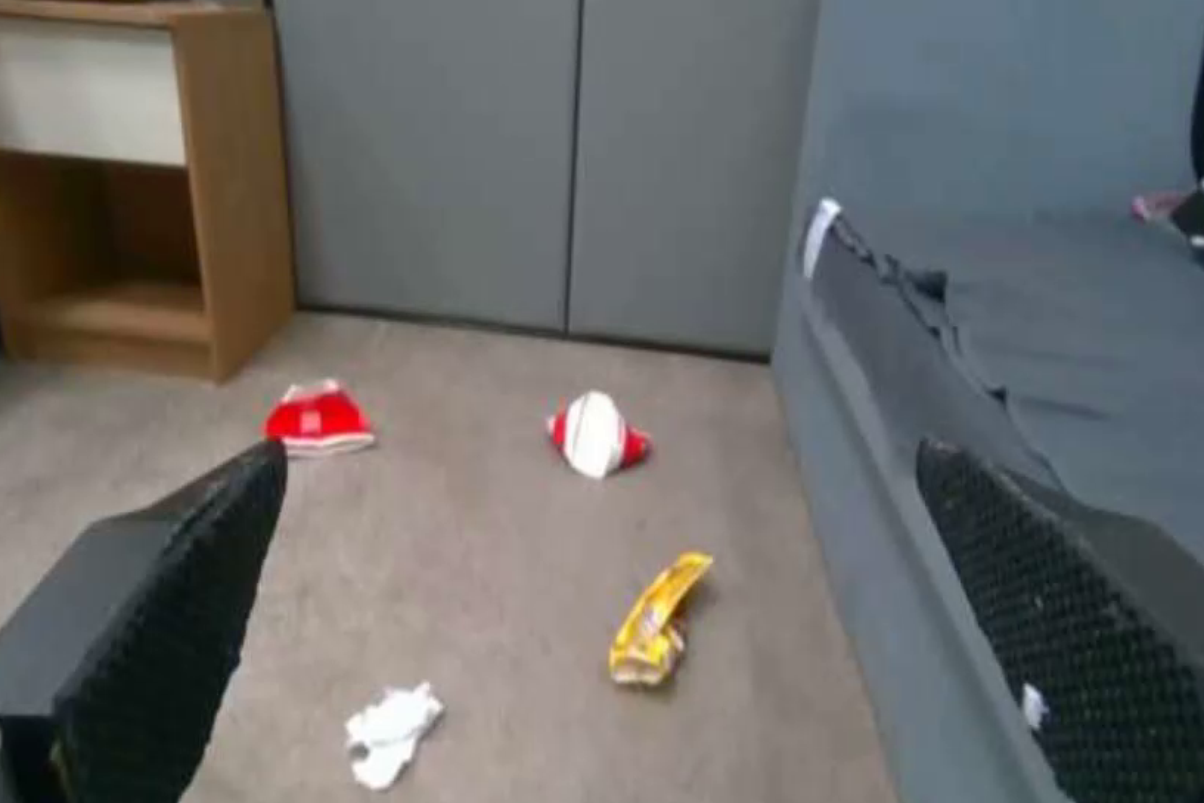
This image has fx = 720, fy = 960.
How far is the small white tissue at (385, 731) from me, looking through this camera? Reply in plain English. The small white tissue at (385, 731) sits about 658 millimetres away.
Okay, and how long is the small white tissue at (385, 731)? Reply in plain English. Around 98 millimetres long.
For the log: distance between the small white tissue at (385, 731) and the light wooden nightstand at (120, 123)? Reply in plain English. 827 millimetres
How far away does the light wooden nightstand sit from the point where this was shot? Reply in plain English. About 1052 millimetres.
